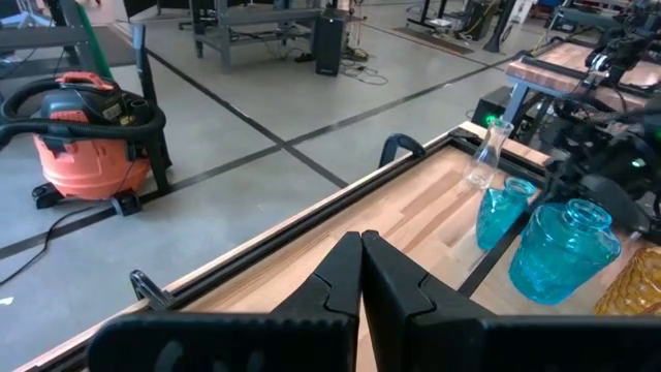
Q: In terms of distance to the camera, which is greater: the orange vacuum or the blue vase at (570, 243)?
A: The orange vacuum
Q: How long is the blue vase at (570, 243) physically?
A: 10.1 centimetres
